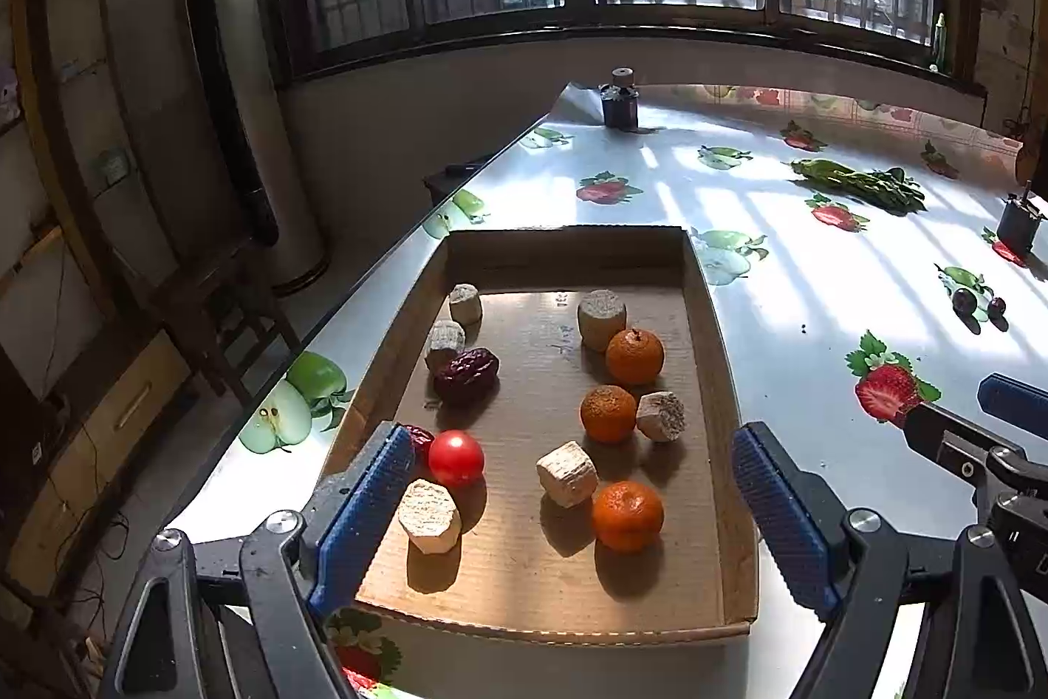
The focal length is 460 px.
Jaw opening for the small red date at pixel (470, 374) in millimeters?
It's about 29 mm across.

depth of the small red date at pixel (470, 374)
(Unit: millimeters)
I'd say 263 mm.

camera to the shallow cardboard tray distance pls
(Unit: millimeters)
Close to 186 mm.

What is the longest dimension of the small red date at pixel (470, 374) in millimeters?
My estimate is 43 mm.

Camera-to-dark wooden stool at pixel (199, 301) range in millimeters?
Close to 1009 mm.

